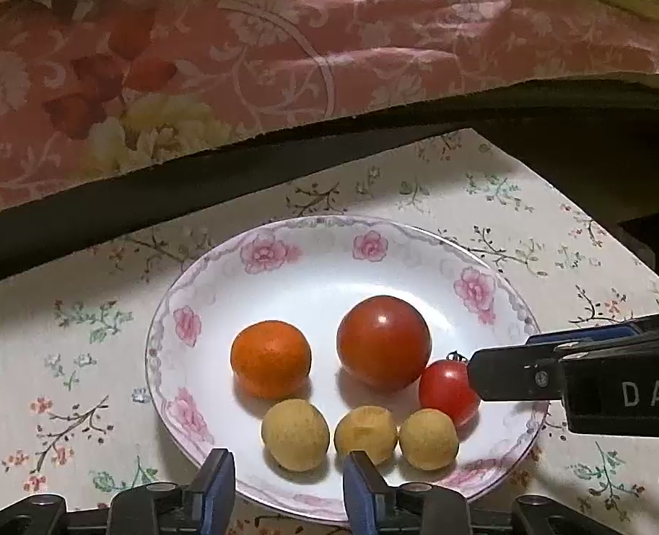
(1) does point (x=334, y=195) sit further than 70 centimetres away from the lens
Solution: no
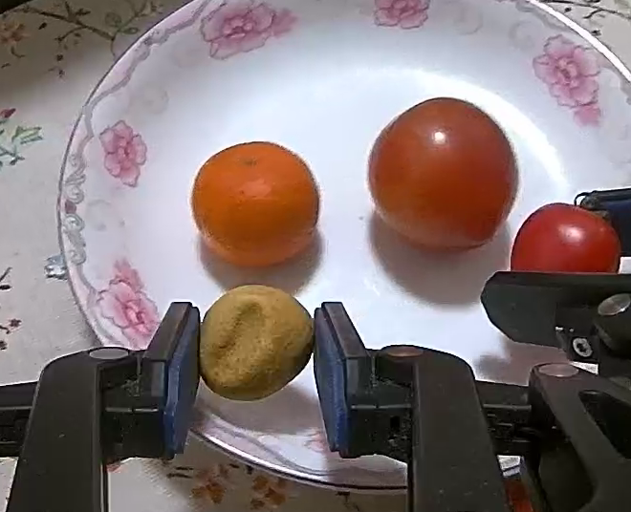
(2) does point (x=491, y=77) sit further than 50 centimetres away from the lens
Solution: no
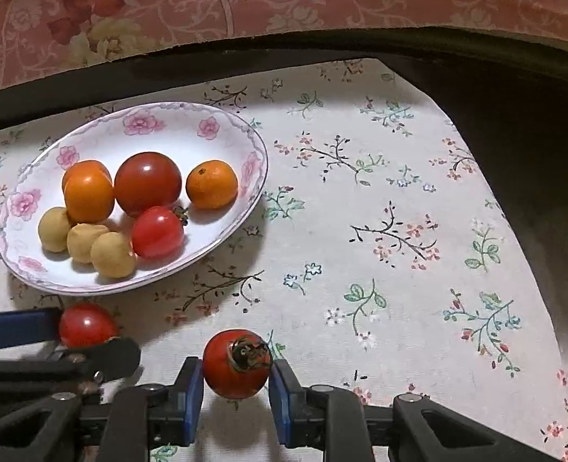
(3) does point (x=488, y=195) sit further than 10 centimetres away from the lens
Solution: yes
